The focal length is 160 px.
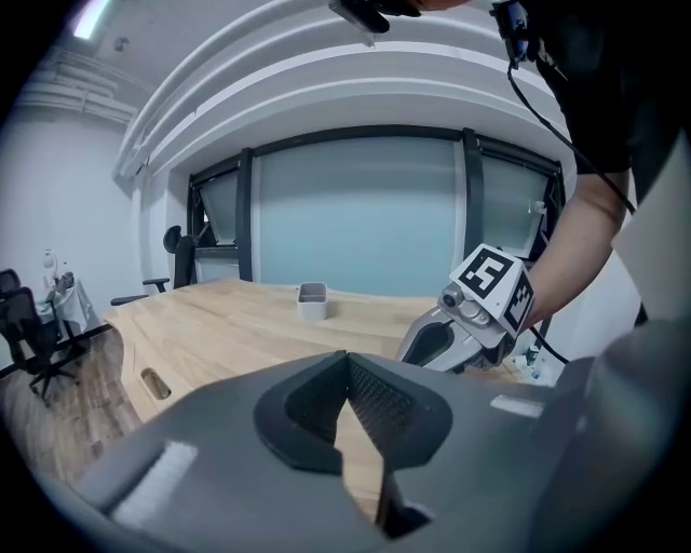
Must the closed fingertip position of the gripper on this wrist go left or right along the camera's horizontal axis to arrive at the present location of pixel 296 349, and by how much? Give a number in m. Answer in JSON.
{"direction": "left", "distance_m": 0.122}

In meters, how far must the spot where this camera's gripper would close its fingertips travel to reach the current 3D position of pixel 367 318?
0.428

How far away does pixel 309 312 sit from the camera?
486 millimetres

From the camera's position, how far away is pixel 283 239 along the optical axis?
4.214ft

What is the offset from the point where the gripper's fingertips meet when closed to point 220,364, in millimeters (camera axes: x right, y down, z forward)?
(-269, 137, 156)

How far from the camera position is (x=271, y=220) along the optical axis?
1.283 m

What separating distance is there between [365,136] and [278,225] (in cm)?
96.4

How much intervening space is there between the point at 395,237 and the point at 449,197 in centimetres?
47.1

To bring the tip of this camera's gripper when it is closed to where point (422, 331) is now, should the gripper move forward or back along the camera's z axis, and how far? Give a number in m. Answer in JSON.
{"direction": "forward", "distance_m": 0.094}

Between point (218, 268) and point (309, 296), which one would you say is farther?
point (218, 268)

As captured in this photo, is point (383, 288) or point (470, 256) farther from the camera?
point (383, 288)

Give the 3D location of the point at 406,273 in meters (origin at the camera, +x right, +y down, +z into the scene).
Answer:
(0.425, -0.001, 1.090)

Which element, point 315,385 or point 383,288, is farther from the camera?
point 383,288

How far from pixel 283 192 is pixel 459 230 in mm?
1357

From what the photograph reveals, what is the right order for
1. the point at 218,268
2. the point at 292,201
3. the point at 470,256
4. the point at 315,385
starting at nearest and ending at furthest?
the point at 315,385 < the point at 470,256 < the point at 292,201 < the point at 218,268

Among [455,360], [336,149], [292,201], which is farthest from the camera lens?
[292,201]

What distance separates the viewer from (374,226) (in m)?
1.090

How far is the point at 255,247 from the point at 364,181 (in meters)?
1.072

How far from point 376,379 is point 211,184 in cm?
229.6

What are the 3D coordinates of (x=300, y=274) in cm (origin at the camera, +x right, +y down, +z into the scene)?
(-36.4, 0.8, 130.2)

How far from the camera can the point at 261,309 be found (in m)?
0.556

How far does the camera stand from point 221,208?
151.5 centimetres

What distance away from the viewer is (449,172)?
0.898 m

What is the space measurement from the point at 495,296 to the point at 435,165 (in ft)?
3.922

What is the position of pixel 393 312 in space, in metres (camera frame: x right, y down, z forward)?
(0.173, 0.139, 0.562)

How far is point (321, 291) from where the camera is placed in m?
0.593

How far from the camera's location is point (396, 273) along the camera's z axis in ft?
3.631
